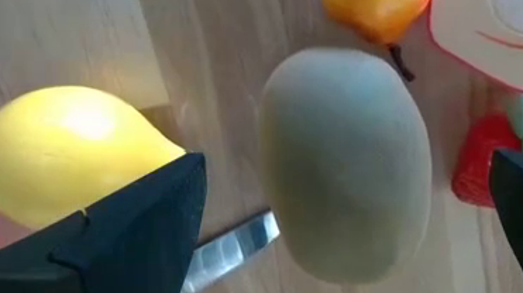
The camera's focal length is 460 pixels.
(1) Which half of the picture (left or right) would you mask so that the brown-green kiwi stays visible?
a. left
b. right
Solution: a.
(2) If I'm looking into the lens and want the yellow lemon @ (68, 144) moved next to the brown-green kiwi, do I move it to my right or left?
a. right
b. left
Solution: b.
